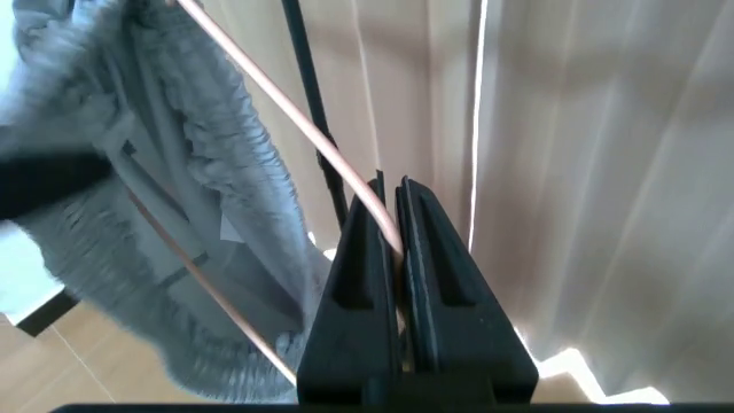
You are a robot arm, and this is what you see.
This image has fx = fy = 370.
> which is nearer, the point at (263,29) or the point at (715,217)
The point at (715,217) is closest.
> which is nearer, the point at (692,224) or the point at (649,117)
The point at (649,117) is closest.
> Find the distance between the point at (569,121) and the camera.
Around 49.7 centimeters.
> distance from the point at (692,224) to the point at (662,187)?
Roughly 7.9 centimeters.
